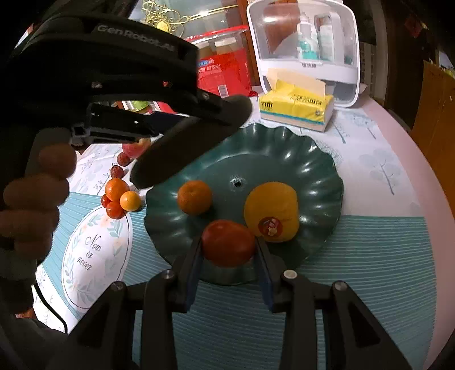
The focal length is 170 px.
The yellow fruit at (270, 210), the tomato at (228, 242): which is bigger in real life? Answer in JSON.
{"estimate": "yellow fruit"}
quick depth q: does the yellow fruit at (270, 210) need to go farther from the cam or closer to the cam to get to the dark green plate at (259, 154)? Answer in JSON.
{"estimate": "farther"}
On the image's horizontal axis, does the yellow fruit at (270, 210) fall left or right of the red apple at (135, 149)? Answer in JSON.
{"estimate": "right"}
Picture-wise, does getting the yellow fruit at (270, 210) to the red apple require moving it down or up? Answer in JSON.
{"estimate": "up"}
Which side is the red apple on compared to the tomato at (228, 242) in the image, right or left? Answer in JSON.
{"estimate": "left"}
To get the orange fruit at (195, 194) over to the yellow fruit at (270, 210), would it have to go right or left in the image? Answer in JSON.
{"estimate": "right"}
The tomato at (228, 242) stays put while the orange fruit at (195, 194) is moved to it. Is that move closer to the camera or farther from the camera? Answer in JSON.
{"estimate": "closer"}
